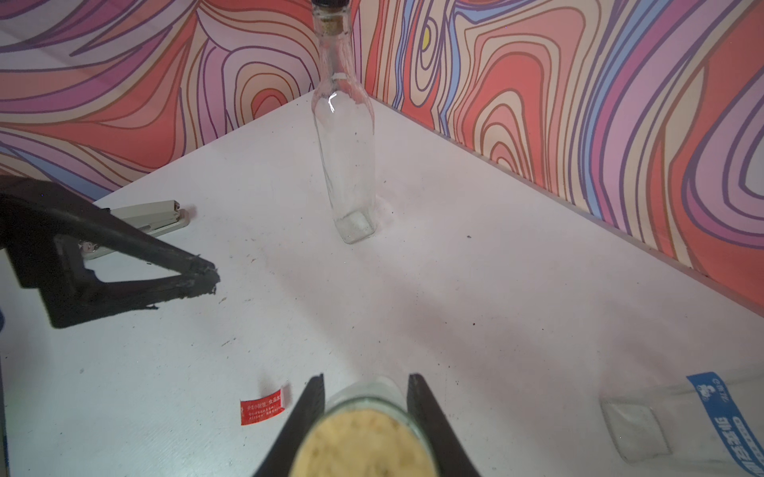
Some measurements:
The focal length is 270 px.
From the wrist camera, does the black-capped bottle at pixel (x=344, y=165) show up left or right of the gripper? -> It's left for the black-capped bottle.
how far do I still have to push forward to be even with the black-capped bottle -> Looks like 9.3 inches.
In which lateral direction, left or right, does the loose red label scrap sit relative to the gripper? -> Should be left.
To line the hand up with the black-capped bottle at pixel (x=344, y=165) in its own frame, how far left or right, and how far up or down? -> Move 1.2 inches left and 0.9 inches up.
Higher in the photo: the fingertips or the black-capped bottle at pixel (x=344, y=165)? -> The black-capped bottle at pixel (x=344, y=165) is higher in the photo.
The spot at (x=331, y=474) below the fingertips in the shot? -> Yes.
